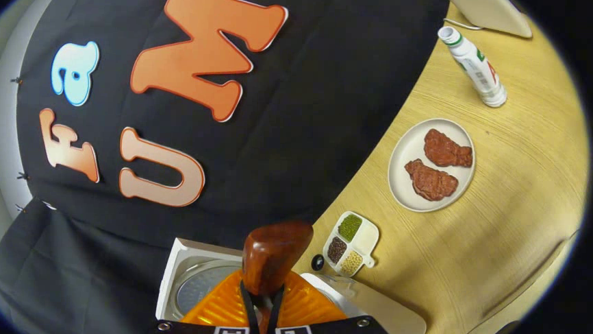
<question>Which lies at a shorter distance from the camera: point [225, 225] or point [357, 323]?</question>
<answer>Point [357, 323].</answer>
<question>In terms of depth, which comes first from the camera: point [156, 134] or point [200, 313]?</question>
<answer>Point [200, 313].</answer>
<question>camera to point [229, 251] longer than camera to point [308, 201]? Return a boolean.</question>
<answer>False</answer>
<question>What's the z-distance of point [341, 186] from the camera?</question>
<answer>Around 76 centimetres.</answer>
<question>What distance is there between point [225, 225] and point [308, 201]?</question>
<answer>Around 35 centimetres.</answer>
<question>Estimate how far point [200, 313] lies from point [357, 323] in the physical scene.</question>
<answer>Around 7 centimetres.</answer>
